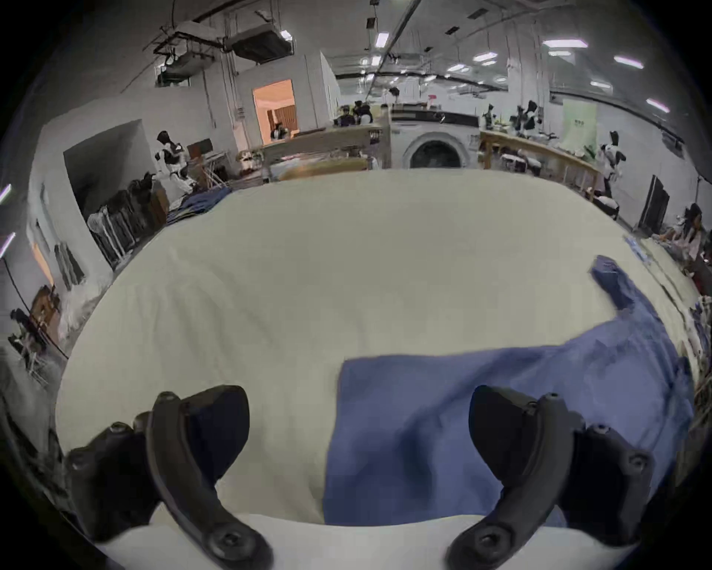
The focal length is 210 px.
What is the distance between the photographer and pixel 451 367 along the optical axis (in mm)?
168

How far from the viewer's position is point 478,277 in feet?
0.858

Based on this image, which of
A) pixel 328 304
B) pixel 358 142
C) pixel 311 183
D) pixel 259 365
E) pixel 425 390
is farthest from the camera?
pixel 358 142

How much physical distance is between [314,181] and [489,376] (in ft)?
2.544

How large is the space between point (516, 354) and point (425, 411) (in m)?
0.108

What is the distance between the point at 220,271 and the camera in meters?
0.326

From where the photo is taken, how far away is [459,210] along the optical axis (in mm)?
428

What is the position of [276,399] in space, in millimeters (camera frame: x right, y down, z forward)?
(-73, 105, 167)

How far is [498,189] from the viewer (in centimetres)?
55.5

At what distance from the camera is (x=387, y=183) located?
602mm

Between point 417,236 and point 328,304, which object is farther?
point 417,236

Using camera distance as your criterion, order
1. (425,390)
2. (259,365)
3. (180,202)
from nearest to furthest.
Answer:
(425,390) → (259,365) → (180,202)

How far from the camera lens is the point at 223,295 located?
0.910 ft

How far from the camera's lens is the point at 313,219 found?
0.438 metres

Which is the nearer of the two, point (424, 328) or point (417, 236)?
point (424, 328)

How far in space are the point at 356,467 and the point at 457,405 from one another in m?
0.095

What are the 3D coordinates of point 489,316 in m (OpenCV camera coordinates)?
(0.154, 0.036, 0.212)

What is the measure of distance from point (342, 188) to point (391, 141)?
0.745 metres

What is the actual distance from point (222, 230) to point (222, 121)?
5.853 metres

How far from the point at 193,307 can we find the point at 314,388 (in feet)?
0.782

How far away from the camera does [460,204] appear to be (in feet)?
1.487

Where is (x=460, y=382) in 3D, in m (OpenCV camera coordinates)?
(0.091, 0.084, 0.157)

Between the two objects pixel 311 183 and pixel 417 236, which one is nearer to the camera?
pixel 417 236
